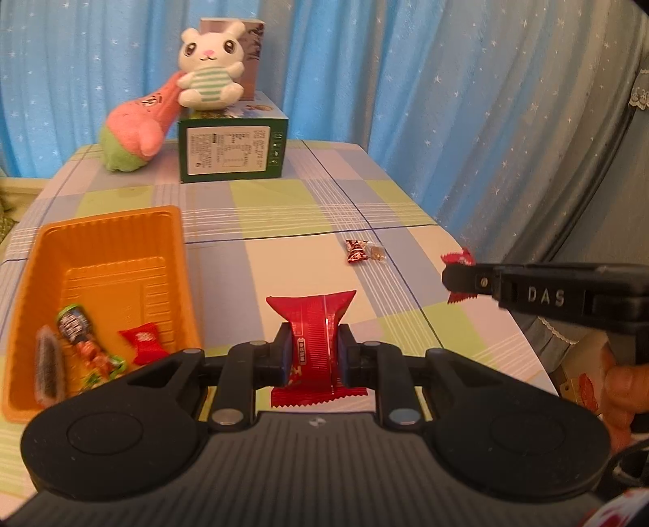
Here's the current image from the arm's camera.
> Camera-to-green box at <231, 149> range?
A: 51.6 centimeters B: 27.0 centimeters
A: 51.6 centimeters
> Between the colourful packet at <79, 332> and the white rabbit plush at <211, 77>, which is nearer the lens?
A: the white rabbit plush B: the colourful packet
B: the colourful packet
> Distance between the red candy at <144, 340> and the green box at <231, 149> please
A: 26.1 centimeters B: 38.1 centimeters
B: 38.1 centimeters
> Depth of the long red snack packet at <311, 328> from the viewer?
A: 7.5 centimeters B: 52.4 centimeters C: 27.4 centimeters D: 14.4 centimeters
D: 14.4 centimeters
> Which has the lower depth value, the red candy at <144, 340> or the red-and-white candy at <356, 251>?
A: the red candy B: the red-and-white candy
A: the red candy
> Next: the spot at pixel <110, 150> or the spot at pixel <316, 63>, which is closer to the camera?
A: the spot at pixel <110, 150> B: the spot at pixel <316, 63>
A: the spot at pixel <110, 150>
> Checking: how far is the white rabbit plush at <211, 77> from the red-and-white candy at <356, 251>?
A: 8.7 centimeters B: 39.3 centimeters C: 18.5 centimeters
B: 39.3 centimeters
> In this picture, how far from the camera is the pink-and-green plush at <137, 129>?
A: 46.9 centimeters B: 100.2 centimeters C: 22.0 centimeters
A: 46.9 centimeters
